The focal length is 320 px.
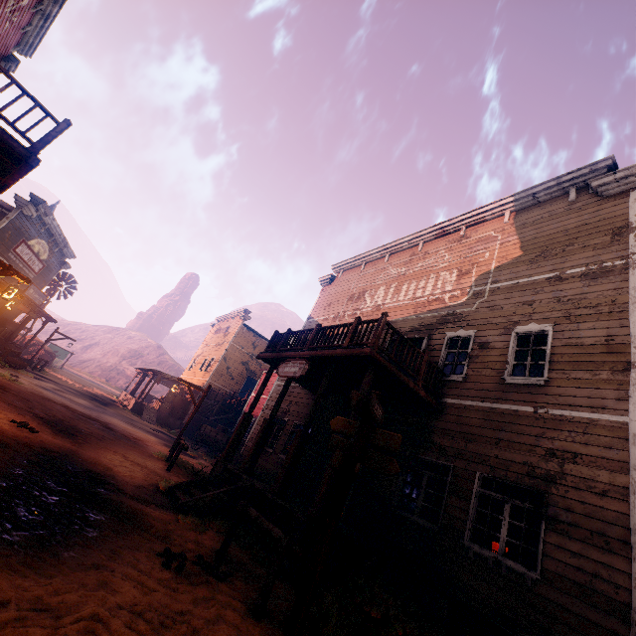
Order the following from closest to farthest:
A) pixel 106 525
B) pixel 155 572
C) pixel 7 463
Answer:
pixel 155 572
pixel 106 525
pixel 7 463

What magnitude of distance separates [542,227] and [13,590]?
13281 millimetres

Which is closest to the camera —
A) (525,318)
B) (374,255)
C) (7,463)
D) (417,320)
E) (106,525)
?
(106,525)

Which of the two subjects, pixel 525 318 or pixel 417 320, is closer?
pixel 525 318

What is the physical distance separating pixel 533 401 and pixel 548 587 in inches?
136

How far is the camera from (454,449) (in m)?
8.10

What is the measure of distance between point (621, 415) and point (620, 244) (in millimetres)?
4538

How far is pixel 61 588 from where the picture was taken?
2.98m

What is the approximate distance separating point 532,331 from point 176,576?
9.11 metres

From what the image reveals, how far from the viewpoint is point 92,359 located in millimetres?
66500

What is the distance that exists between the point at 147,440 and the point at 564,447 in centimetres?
1582

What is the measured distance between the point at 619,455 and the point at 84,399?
78.6ft

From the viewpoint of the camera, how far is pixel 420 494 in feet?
26.6

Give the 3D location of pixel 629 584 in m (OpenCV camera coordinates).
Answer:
(4.83, 4.14, 4.93)

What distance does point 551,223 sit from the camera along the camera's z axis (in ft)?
32.6

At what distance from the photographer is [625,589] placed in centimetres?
494

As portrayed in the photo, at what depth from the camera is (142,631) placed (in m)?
2.94

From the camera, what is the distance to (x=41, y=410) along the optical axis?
34.1ft

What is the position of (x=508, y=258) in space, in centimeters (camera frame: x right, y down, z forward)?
(620, -193, 1036)

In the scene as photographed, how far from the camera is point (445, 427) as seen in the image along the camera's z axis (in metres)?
8.59

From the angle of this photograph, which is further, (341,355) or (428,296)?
(428,296)

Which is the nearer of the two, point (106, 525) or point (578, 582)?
point (106, 525)

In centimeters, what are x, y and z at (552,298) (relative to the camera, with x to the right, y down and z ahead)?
(627, -52, 852)
